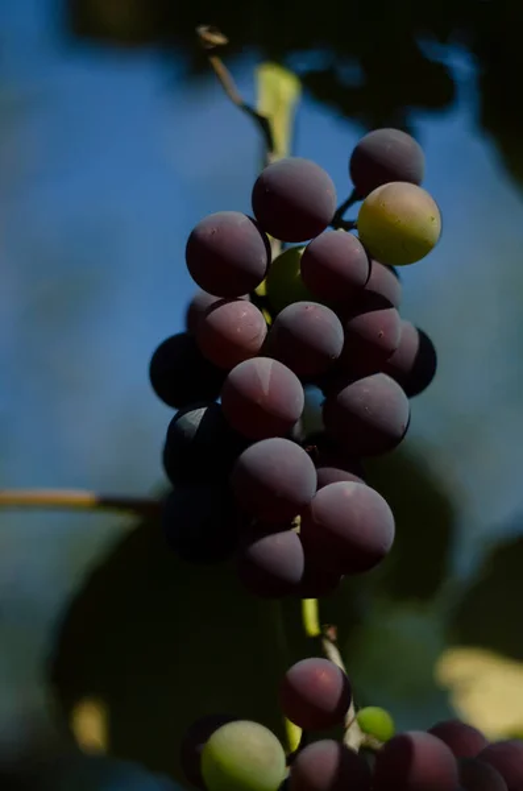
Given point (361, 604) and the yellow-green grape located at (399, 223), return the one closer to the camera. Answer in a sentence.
The nearer to the camera, of point (361, 604) and the yellow-green grape located at (399, 223), is the yellow-green grape located at (399, 223).
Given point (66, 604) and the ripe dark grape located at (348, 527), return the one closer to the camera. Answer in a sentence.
The nearer to the camera, of point (66, 604) and the ripe dark grape located at (348, 527), is the ripe dark grape located at (348, 527).
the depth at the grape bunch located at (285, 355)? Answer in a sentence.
Looking through the camera, the grape bunch located at (285, 355) is about 9.2 inches away.
